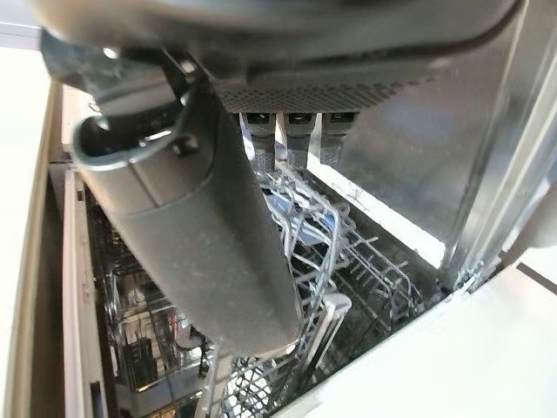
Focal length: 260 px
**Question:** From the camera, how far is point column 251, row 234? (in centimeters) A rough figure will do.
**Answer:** 7 centimeters.

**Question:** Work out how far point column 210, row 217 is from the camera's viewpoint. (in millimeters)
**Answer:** 58 millimeters.

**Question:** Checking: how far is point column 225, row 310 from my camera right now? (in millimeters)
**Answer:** 78 millimeters.

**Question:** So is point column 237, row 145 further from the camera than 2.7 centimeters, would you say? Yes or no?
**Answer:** Yes.

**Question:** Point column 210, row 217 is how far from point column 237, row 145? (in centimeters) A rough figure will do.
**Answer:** 2 centimeters.

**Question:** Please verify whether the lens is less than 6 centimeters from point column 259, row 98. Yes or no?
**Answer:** No.

